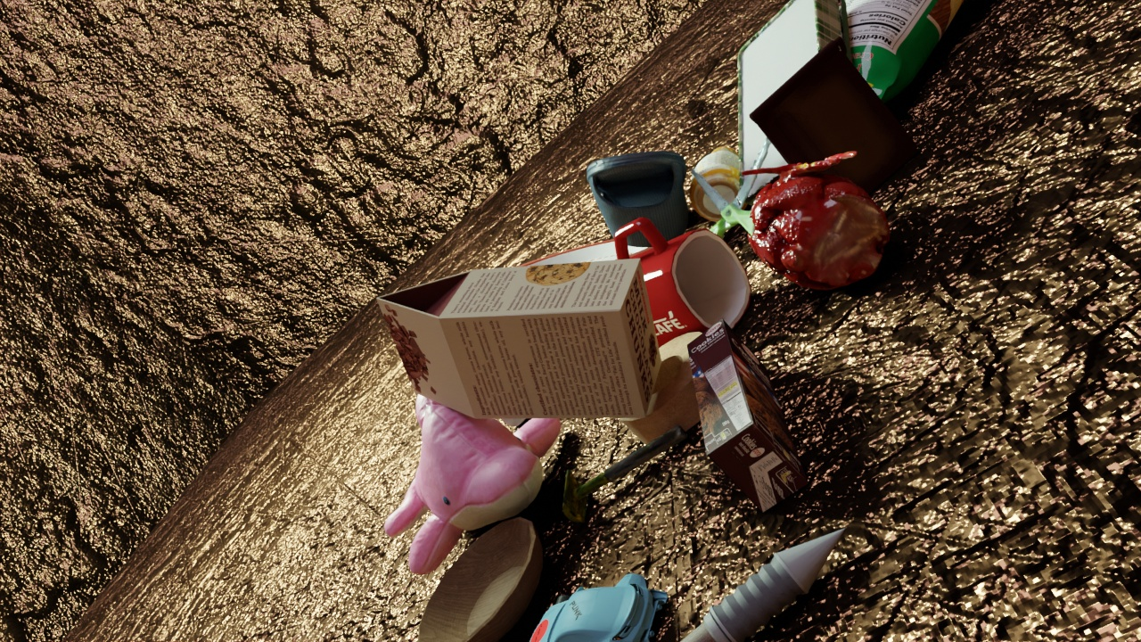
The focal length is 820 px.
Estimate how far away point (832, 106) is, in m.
0.656
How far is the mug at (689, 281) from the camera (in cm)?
69.5
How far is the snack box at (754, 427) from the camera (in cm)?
51.7
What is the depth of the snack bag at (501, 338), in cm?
62.9
